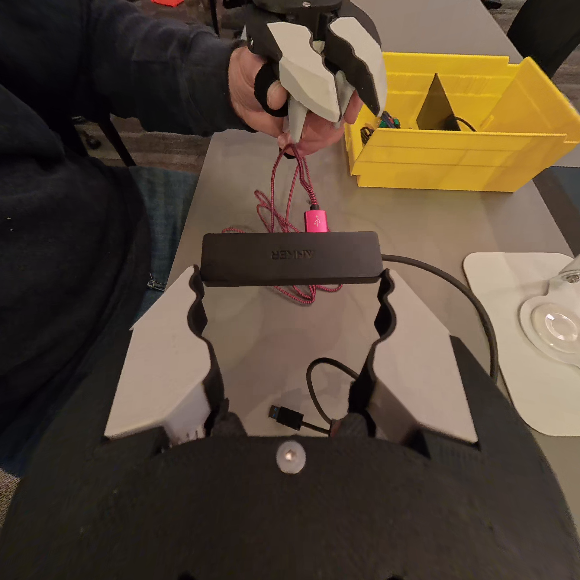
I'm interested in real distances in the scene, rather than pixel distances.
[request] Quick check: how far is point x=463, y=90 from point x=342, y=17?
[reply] 40.4 centimetres
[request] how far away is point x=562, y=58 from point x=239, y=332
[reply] 127.8 centimetres
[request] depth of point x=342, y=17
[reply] 18.6 centimetres
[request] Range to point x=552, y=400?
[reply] 26.5 centimetres
